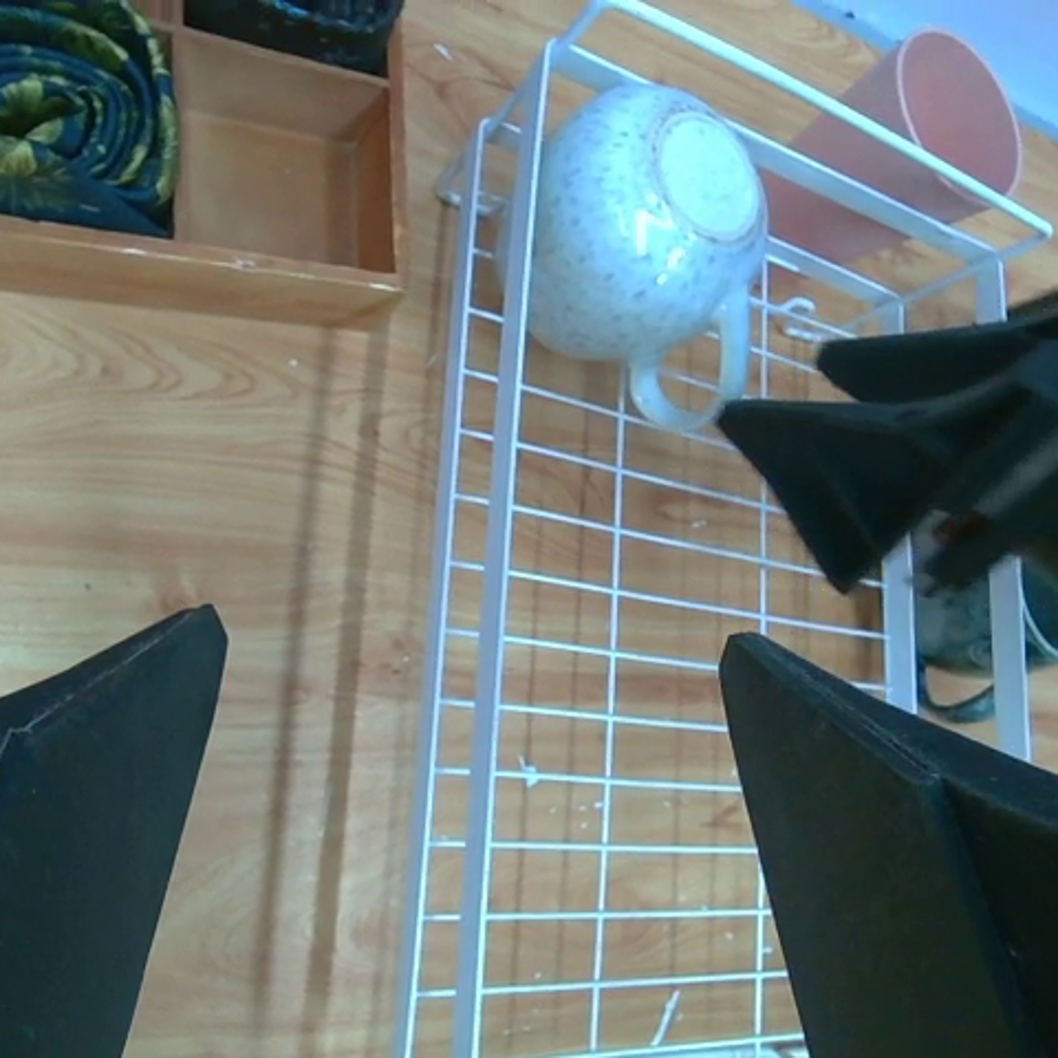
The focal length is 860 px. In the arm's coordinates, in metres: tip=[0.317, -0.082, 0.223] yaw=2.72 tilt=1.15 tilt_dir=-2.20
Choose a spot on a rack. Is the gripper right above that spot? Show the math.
Rack: at (589, 909)
Where the gripper would land: (239, 691)
Error right in the picture ≈ 0.165 m
Error up in the picture ≈ -0.089 m
Picture right, in the arm's axes = (cos(yaw), sin(yaw)) = (cos(2.72), sin(2.72)) = (-0.912, 0.409)
Picture up, in the arm's axes = (-sin(yaw), cos(yaw)) = (-0.409, -0.912)
Move = error right × picture right + error up × picture up = 0.165 × (-0.912, 0.409) + (-0.089) × (-0.409, -0.912) = (-0.114, 0.149) m
Goal = tip + move = (0.317, -0.082) + (-0.114, 0.149) = (0.203, 0.067) m
Length of the move = √((-0.114)² + 0.149²) = 0.188 m
Lined up (within 0.02 m)? 0.188 ≥ 0.02, so no
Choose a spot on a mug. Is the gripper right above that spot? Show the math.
Mug: at (649, 203)
Where the gripper would land: (239, 691)
Error right in the picture ≈ 0.097 m
Error up in the picture ≈ 0.163 m
Picture right, in the arm's axes = (cos(yaw), sin(yaw)) = (cos(2.72), sin(2.72)) = (-0.912, 0.409)
Picture up, in the arm's axes = (-sin(yaw), cos(yaw)) = (-0.409, -0.912)
Move = error right × picture right + error up × picture up = 0.097 × (-0.912, 0.409) + 0.163 × (-0.409, -0.912) = (-0.155, -0.109) m
Goal = tip + move = (0.317, -0.082) + (-0.155, -0.109) = (0.162, -0.191) m
Length of the move = √((-0.155)² + (-0.109)²) = 0.189 m
Lined up (within 0.02 m)? 0.189 ≥ 0.02, so no
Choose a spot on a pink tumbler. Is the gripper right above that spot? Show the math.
Pink tumbler: at (933, 89)
Where the gripper would land: (239, 691)
Error right in the picture ≈ 0.283 m
Error up in the picture ≈ 0.298 m
Picture right, in the arm's axes = (cos(yaw), sin(yaw)) = (cos(2.72), sin(2.72)) = (-0.912, 0.409)
Picture up, in the arm's axes = (-sin(yaw), cos(yaw)) = (-0.409, -0.912)
Move = error right × picture right + error up × picture up = 0.283 × (-0.912, 0.409) + 0.298 × (-0.409, -0.912) = (-0.380, -0.156) m
Goal = tip + move = (0.317, -0.082) + (-0.380, -0.156) = (-0.063, -0.238) m
Length of the move = √((-0.380)² + (-0.156)²) = 0.411 m
Lined up (within 0.02 m)? 0.411 ≥ 0.02, so no
